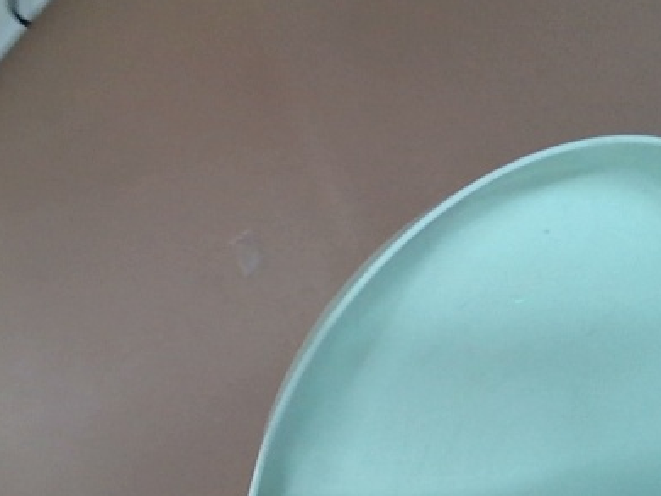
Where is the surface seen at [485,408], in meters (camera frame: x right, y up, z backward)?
(0.040, -0.042, -0.169)

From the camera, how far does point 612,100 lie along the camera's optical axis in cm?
32.3

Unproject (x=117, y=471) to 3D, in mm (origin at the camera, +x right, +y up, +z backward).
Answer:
(-197, -207, -586)

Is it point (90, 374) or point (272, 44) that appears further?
point (90, 374)

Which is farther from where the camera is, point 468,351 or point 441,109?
point 441,109

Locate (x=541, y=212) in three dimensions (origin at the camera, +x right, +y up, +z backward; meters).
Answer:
(0.050, 0.008, -0.161)

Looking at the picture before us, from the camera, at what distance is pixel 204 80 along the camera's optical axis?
18.56 inches

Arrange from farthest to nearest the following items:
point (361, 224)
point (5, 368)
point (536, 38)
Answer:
1. point (5, 368)
2. point (361, 224)
3. point (536, 38)

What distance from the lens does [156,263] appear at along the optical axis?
52.2cm

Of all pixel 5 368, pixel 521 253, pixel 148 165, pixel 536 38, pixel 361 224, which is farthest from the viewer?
pixel 5 368

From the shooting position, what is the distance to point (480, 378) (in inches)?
6.54

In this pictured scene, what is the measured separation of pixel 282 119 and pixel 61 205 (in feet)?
0.869

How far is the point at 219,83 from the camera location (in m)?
0.464

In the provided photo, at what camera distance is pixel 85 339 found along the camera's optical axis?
591mm

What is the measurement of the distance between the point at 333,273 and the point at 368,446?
0.270 metres

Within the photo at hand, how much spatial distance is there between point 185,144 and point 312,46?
13.0cm

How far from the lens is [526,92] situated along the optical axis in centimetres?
34.6

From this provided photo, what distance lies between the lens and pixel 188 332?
0.509m

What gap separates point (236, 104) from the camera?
45.6 cm

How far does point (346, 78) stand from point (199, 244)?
0.561 ft

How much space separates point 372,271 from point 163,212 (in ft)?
1.302

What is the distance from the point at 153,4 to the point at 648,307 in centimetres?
42.8

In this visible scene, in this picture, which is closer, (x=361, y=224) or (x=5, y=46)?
(x=361, y=224)
